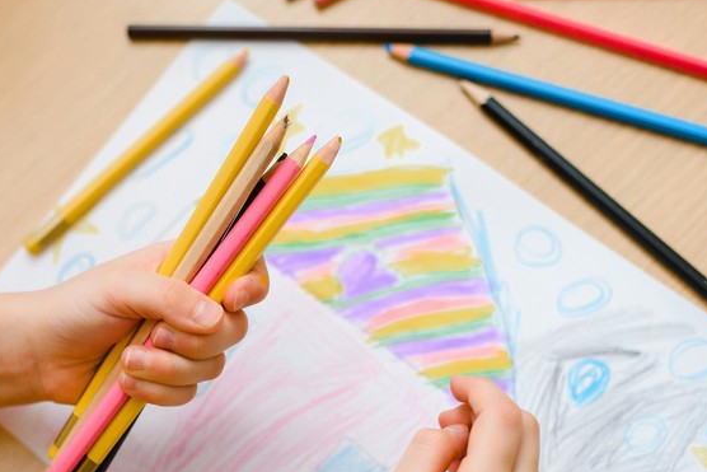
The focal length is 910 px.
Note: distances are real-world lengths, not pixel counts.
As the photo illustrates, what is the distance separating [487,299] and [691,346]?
0.12 m

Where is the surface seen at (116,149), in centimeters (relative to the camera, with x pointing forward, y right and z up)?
(60, -16, 6)

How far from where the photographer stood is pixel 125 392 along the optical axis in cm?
48

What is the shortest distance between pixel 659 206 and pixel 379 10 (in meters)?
0.22

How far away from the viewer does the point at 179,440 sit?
0.54 metres

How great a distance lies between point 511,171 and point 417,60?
0.31 ft

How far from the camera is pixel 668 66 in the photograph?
619mm

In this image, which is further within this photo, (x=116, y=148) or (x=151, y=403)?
(x=116, y=148)

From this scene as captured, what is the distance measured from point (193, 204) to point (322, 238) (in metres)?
0.09

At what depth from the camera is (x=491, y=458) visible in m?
0.47

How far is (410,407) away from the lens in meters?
0.54

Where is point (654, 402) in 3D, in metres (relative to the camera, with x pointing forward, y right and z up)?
(0.55, 0.17, -0.10)

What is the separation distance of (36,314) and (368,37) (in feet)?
0.93

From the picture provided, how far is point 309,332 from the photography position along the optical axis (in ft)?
1.85

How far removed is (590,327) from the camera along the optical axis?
1.85 feet

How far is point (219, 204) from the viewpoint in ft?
1.53

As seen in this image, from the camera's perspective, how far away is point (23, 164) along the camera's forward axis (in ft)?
1.94

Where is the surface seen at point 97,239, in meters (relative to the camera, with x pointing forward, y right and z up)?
(0.58, -0.17, 0.00)

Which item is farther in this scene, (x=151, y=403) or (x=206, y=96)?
(x=206, y=96)

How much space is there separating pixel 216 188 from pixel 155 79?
18 centimetres
